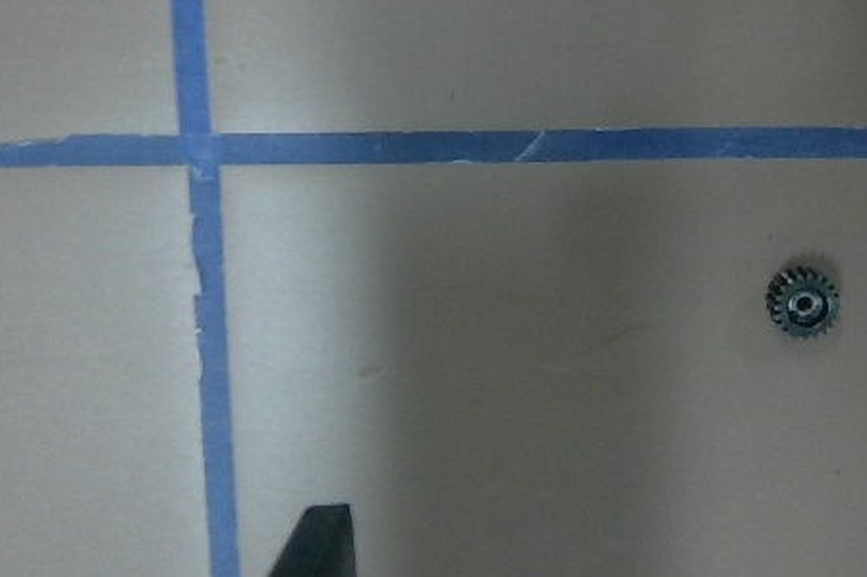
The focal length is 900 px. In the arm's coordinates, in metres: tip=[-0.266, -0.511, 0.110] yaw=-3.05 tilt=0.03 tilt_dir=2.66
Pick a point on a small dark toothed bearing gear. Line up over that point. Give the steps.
Small dark toothed bearing gear: at (802, 300)
Going straight down, the gripper lands at: (583, 322)
Gap right in the picture ≈ 0.071 m
Gap up in the picture ≈ 0.006 m
Picture right, in the arm's axes = (cos(yaw), sin(yaw)) = (cos(-3.05), sin(-3.05)) = (-0.996, -0.091)
Picture up, in the arm's axes = (-sin(yaw), cos(yaw)) = (0.091, -0.996)
Move = gap right × picture right + gap up × picture up = 0.071 × (-0.996, -0.091) + 0.006 × (0.091, -0.996) = (-0.070, -0.012) m
New position = tip + move = (-0.266, -0.511) + (-0.070, -0.012) = (-0.336, -0.523) m
Length of the move = √((-0.070)² + (-0.012)²) = 0.071 m
Lined up before moving (within 0.02 m)? 0.071 ≥ 0.02, so no
